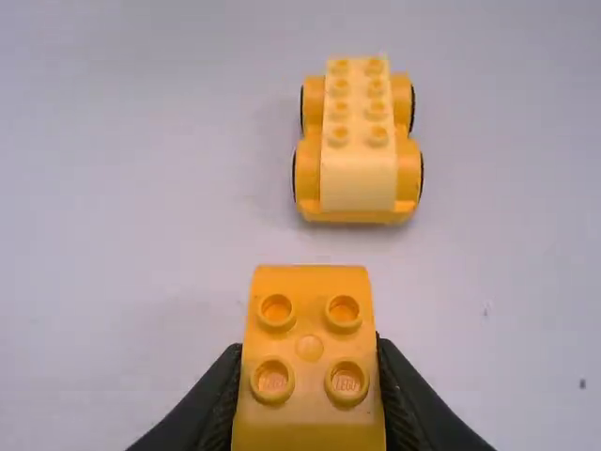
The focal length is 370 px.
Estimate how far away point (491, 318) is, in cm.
15.1
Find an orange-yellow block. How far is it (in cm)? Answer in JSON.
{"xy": [310, 310], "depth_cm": 9.1}
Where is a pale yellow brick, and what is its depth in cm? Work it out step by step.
Pixel: (358, 188)
Edge pixels: (323, 134), (394, 134)
Span in pixels = 394 - 323 = 71 px
Physical span ≈ 3.0 cm
Depth = focal length * physical span / span in pixels = 370 * 3.0 / 71 = 15.6 cm
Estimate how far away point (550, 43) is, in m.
0.244
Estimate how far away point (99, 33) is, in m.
0.283
